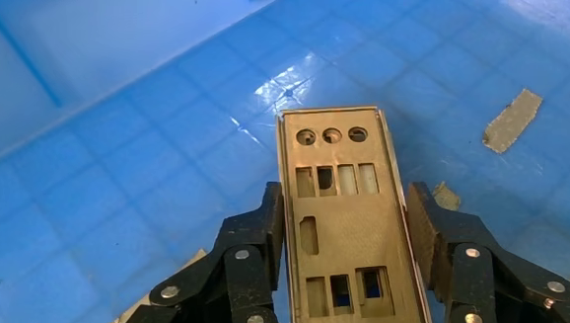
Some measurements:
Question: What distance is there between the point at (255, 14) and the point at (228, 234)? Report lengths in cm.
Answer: Just about 18.4 cm.

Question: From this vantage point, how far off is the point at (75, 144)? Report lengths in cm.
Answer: Its depth is about 22.6 cm.

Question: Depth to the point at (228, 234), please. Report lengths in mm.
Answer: It's roughly 130 mm from the lens.

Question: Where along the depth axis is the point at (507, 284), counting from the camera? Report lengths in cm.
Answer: Approximately 10.6 cm.

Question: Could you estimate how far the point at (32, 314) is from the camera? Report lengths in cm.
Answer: Roughly 17.6 cm.

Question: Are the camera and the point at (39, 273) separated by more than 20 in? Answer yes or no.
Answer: no

